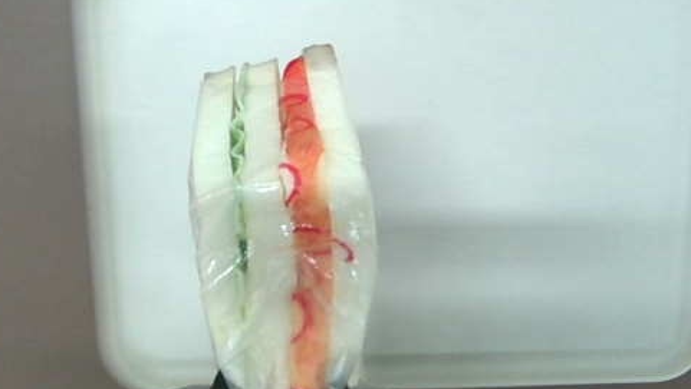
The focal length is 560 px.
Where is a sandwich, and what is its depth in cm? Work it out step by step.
Location: (280, 249)
Endpoints: (203, 298), (375, 272)
Apparent size = √((375 − 203)² + (298 − 272)²) = 174 px
Physical size ≈ 4.2 cm
Depth = focal length × physical size / apparent size = 560 × 4.2 / 174 = 13.5 cm
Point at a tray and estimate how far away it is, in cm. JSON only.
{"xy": [542, 119], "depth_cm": 33.3}
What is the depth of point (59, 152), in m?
0.334
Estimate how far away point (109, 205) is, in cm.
33.7
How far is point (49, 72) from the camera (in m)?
0.327
